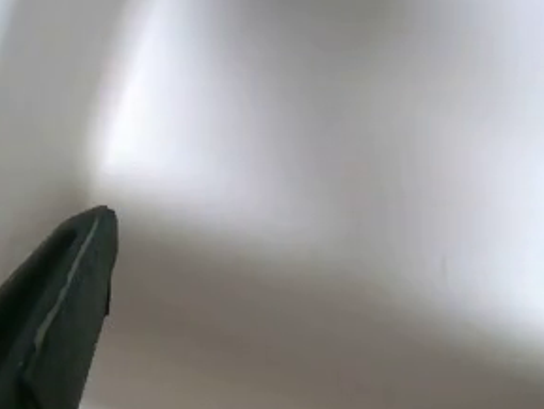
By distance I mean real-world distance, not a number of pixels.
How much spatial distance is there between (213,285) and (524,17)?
0.23m

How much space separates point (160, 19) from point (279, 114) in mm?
85

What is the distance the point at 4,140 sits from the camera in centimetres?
28.0

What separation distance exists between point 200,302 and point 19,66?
158 millimetres

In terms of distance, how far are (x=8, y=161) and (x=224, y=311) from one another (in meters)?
0.14

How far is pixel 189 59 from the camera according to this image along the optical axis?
0.36 m

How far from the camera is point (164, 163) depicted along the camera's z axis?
36.2cm

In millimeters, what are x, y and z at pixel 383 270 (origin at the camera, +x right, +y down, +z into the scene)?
(64, 38, 353)

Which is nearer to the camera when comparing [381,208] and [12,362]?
[12,362]

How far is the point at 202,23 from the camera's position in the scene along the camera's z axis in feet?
1.18

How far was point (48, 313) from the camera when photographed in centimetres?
9.8

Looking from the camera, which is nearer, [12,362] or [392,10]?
[12,362]

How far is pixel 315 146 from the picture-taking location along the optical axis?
1.170 feet

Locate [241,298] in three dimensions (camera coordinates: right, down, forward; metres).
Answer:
(-0.017, 0.055, 0.357)

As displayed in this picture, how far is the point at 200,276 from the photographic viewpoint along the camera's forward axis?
0.36 meters

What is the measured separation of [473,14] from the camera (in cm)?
34.7

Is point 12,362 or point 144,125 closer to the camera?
point 12,362

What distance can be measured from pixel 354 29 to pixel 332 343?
18.0 centimetres

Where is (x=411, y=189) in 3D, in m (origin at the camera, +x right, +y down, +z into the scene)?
(0.080, -0.009, 0.352)

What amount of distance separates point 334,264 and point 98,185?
0.14m

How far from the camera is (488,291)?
348 millimetres
